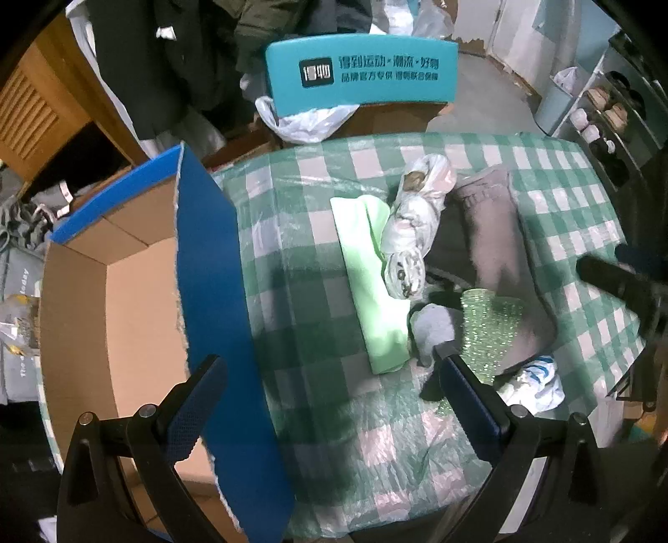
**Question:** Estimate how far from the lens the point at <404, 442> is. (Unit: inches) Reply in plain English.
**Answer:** The distance between the lens and the point at <404, 442> is 7 in.

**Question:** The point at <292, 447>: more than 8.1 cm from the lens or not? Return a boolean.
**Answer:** true

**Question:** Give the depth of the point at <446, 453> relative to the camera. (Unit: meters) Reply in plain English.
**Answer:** The distance from the camera to the point at <446, 453> is 0.18 m.

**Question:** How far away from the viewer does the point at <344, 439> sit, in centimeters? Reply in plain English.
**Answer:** Relative to the camera, the point at <344, 439> sits at a depth of 19 cm.

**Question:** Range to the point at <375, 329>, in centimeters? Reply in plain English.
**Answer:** The depth of the point at <375, 329> is 21 cm.

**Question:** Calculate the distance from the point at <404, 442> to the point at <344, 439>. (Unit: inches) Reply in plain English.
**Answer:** From the point at <404, 442> to the point at <344, 439> it is 2 in.

